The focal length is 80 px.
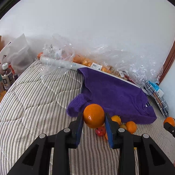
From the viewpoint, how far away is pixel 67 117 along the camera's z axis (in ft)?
0.625

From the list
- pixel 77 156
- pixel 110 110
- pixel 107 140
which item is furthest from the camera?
pixel 110 110

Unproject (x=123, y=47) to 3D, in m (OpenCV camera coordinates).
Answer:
(0.225, -0.262, 0.448)

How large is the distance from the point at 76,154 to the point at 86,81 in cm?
23.4

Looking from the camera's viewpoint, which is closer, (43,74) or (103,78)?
(43,74)

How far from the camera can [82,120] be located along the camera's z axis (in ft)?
0.324

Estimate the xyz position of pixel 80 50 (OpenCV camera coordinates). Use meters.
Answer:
(-0.041, -0.214, 0.450)

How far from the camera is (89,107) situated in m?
0.111

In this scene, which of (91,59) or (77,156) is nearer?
(77,156)

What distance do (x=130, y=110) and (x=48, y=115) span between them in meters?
0.276

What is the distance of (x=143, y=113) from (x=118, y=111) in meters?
0.169

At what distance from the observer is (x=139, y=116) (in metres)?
0.219

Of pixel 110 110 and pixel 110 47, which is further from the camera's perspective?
pixel 110 47

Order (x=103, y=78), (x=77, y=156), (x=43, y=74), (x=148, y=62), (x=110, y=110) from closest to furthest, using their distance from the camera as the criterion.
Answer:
1. (x=77, y=156)
2. (x=110, y=110)
3. (x=43, y=74)
4. (x=103, y=78)
5. (x=148, y=62)

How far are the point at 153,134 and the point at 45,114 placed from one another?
0.388 m

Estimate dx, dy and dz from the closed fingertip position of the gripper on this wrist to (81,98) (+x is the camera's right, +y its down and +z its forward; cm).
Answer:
(-2.5, -1.7, 7.2)

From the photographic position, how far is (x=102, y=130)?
6.68 inches

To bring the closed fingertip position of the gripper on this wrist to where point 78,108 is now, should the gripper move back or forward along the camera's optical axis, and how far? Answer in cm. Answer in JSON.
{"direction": "forward", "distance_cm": 6.2}

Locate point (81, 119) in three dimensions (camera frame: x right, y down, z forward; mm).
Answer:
(-8, 41, 98)

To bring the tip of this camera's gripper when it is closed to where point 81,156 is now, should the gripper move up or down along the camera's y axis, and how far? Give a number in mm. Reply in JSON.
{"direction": "down", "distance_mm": 95}

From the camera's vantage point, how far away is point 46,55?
270 mm

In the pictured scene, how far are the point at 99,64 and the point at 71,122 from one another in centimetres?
39.6

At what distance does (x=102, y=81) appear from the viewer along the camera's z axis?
0.359 metres

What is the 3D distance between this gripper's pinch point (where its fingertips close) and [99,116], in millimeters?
27

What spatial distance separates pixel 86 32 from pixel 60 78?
0.310 m

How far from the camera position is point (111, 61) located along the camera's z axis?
1.521 ft

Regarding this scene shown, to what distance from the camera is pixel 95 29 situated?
1.286ft
